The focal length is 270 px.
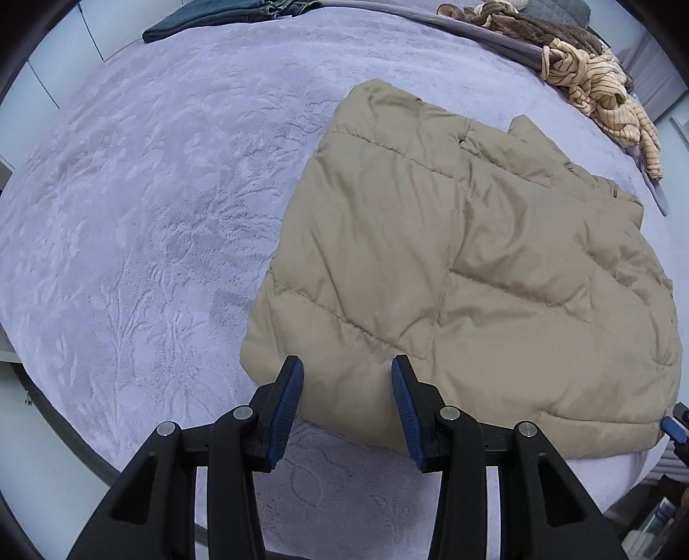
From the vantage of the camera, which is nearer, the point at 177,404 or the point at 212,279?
the point at 177,404

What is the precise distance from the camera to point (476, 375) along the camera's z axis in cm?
13.4

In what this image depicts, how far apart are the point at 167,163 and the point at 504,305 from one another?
0.314m

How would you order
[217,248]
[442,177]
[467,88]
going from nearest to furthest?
1. [442,177]
2. [217,248]
3. [467,88]

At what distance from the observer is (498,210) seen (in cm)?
15.0

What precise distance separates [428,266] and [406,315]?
32 mm

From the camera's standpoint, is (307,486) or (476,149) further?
(476,149)

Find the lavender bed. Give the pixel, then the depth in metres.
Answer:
(142, 224), 0.176 metres

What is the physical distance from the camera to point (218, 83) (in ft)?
0.732

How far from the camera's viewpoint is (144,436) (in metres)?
0.127

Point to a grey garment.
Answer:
(495, 41)

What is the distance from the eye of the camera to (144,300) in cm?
15.9

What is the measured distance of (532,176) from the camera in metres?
0.174

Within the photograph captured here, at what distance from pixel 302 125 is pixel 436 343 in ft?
0.751

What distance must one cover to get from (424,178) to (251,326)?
0.467 feet

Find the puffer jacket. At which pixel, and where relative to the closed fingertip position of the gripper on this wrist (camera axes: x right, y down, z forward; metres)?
(465,267), offset (0.074, -0.051, 0.021)

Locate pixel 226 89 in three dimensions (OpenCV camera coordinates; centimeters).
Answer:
(-14.2, -24.4, 22.2)

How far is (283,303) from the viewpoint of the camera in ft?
0.472

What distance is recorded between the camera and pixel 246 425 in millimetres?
69

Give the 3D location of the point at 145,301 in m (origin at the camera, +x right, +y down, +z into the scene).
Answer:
(-0.152, 0.006, 0.159)
